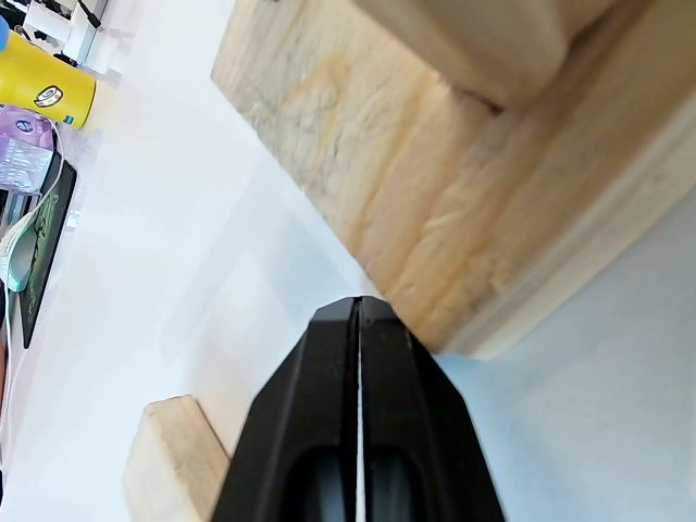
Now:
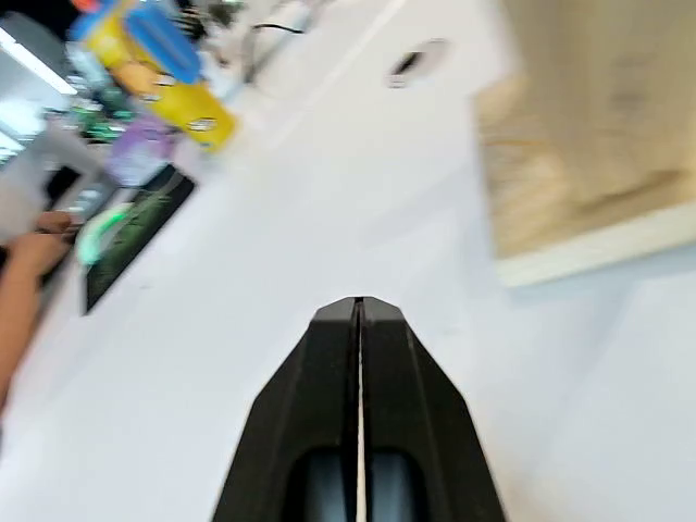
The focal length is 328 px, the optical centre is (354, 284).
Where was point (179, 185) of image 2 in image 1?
[63, 176]
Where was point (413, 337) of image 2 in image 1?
on the gripper
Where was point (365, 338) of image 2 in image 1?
on the gripper
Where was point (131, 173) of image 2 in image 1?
[19, 178]
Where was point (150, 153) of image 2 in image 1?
[30, 148]
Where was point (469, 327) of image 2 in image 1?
hidden
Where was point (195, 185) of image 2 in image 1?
[77, 173]
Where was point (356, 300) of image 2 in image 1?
on the gripper
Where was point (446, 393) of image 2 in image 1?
on the gripper
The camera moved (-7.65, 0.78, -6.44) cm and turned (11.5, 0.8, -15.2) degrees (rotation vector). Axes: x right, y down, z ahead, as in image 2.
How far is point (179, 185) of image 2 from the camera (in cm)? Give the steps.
Same point in image 1: (63, 176)
Lens distortion: small
With the camera's turn undone = (63, 176) rotated by (-11.5, -0.8, 15.2) degrees = (102, 176)
Parallax in x = 102 - 179 = -77 px
Pixels from centre = 102 - 354 = -252 px
Depth = (focal length * move right - pixels from centre * move ahead) / parallax = (328 * (-7.65) - (-252) * (-6.44)) / (-77) = (-2509.2 - 1622.88) / (-77) = -4132.08 / (-77) = 53.7 cm
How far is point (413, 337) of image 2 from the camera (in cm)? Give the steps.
Same point in image 1: it moves with the camera, so can't triangulate
Estimated depth: about 7.4 cm
